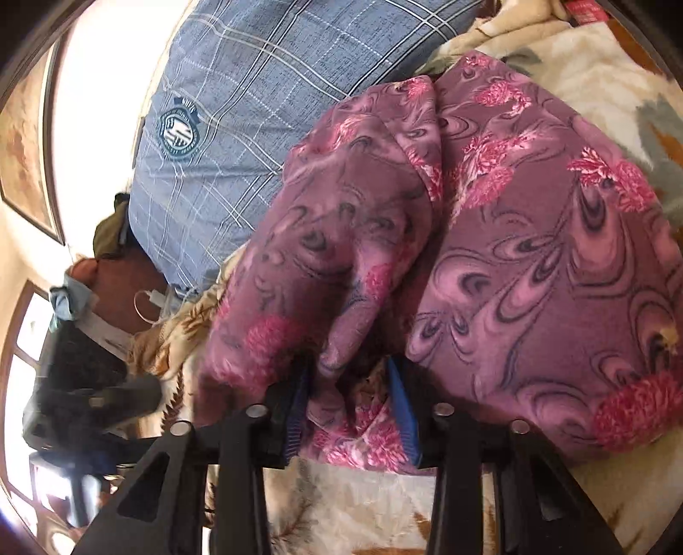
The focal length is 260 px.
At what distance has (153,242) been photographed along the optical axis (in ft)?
1.89

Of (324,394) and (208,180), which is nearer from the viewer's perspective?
(324,394)

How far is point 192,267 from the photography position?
57.0cm

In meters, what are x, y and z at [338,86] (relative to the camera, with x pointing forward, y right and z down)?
(0.251, -0.007, -0.256)

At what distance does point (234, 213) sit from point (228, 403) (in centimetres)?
40.5

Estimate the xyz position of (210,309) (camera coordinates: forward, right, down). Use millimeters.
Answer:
(547, -307, 39)

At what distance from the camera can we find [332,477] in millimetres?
133

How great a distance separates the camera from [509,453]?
0.05 metres

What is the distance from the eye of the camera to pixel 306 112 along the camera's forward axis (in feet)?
0.94

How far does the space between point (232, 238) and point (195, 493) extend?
489 mm

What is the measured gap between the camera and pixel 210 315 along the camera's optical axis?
54.2cm

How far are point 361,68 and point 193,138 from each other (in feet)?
1.02

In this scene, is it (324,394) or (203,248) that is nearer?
(324,394)

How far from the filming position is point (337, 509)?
119 millimetres

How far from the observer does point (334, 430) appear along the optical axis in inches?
4.04

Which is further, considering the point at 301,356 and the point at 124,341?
the point at 124,341

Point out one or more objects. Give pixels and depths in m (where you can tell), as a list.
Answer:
- purple floral garment [533, 255]
- round badge [177, 129]: 0.340 m
